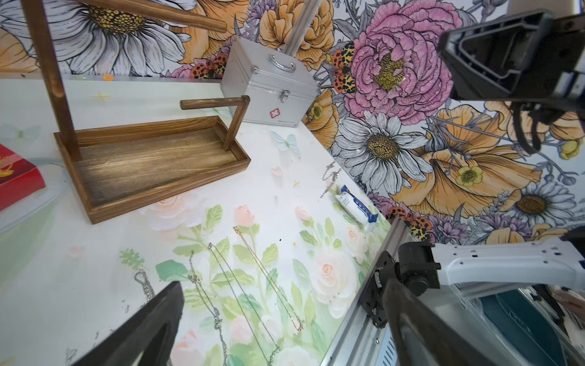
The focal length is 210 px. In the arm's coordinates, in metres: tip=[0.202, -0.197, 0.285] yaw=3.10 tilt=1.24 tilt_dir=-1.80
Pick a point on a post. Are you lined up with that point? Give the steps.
Post: at (45, 52)
Spot straight below the gripper: (187, 344)
Gap right in the image ≈ -0.242 m
Gap up in the image ≈ 0.218 m
Image right, in the arm's axes = (cos(yaw), sin(yaw)) = (cos(3.10), sin(3.10)) = (-0.999, 0.042)
Image up, in the arm's axes = (-sin(yaw), cos(yaw)) = (-0.042, -0.999)
Move = gap right × image right + gap up × image up = -0.242 × (-0.999, 0.042) + 0.218 × (-0.042, -0.999) = (0.233, -0.228) m
New position = tip + move = (0.202, -0.197) + (0.233, -0.228) = (0.435, -0.425) m
Length of the move = √(0.233² + (-0.228)²) = 0.326 m
Lined up (within 0.02 m)? 0.326 ≥ 0.02, so no
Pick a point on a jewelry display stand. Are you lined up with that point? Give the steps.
Jewelry display stand: at (131, 165)
Spot straight below the gripper: (187, 344)
Gap right in the image ≈ -0.174 m
Gap up in the image ≈ 0.244 m
Image right, in the arm's axes = (cos(yaw), sin(yaw)) = (cos(3.10), sin(3.10)) = (-0.999, 0.042)
Image up, in the arm's axes = (-sin(yaw), cos(yaw)) = (-0.042, -0.999)
Move = gap right × image right + gap up × image up = -0.174 × (-0.999, 0.042) + 0.244 × (-0.042, -0.999) = (0.164, -0.251) m
New position = tip + move = (0.202, -0.197) + (0.164, -0.251) = (0.366, -0.448) m
Length of the move = √(0.164² + (-0.251)²) = 0.300 m
Lined up (within 0.02 m)? 0.300 ≥ 0.02, so no
